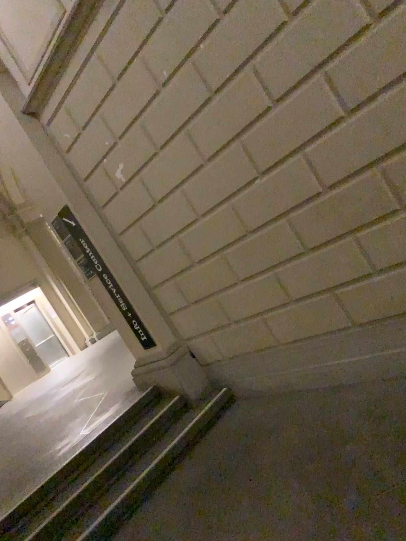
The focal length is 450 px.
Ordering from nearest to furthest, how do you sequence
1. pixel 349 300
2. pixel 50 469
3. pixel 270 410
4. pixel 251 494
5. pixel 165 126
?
pixel 251 494
pixel 349 300
pixel 165 126
pixel 270 410
pixel 50 469

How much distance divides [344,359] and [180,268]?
1.43 m

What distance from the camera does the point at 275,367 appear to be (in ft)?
11.3

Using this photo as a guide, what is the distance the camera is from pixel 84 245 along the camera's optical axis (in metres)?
4.08

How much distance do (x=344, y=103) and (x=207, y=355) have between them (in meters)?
2.38

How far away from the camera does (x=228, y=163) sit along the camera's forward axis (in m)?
2.88

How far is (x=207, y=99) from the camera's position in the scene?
276 cm

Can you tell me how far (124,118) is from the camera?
3289 millimetres

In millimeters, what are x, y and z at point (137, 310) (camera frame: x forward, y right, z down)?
(4051, -579, 413)

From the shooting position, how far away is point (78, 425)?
456 centimetres

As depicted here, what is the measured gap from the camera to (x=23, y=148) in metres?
4.13

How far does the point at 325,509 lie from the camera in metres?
2.02

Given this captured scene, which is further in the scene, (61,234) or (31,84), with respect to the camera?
(61,234)

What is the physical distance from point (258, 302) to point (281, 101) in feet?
4.62

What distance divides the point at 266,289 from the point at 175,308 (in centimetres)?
102

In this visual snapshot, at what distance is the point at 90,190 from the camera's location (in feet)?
12.9

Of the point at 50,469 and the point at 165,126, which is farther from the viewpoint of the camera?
the point at 50,469

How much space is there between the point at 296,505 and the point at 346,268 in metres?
1.31

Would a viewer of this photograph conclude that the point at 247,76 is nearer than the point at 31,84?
Yes

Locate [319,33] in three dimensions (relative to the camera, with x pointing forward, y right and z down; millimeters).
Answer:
(2193, 573, -1127)

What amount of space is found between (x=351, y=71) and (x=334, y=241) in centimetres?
93

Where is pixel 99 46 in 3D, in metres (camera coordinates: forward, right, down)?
(3.15, -0.72, -1.53)

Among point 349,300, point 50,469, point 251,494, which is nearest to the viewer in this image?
point 251,494
